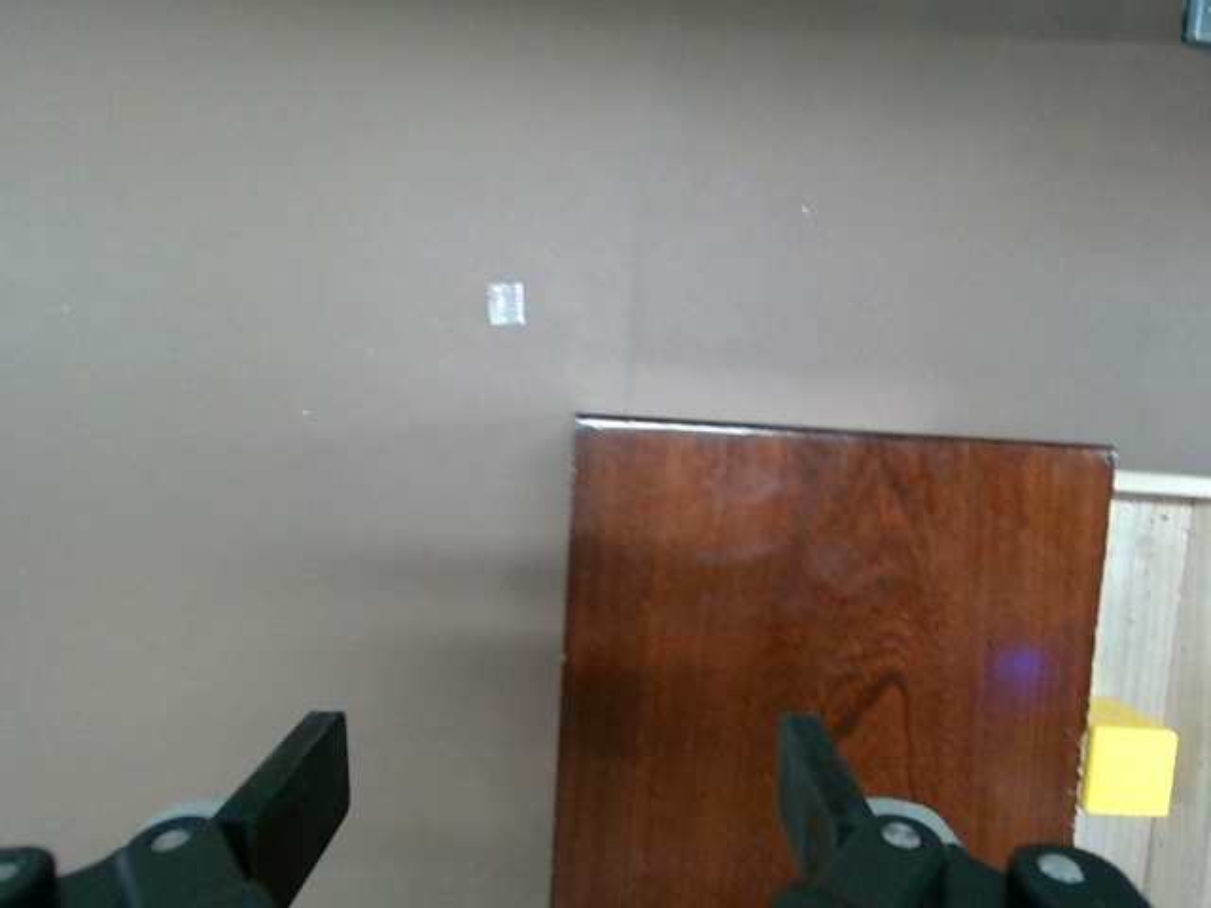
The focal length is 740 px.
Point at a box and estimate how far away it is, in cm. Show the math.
Location: (831, 606)
Edge pixels: (565, 663), (1088, 690)
Size in the image = sqrt((1088 - 565)^2 + (690 - 663)^2) = 524 px
Real size: about 25.4 cm
Depth = focal length * real size / size in the image = 740 * 25.4 / 524 = 35.9 cm
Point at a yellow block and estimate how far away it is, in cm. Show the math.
Location: (1132, 755)
Edge pixels: (1121, 815), (1135, 708)
Size in the image = sqrt((1135 - 1121)^2 + (815 - 708)^2) = 108 px
Real size: about 6.0 cm
Depth = focal length * real size / size in the image = 740 * 6.0 / 108 = 41.1 cm
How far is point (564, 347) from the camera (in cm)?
53.9
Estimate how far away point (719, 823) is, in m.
0.349
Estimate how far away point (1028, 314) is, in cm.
55.0
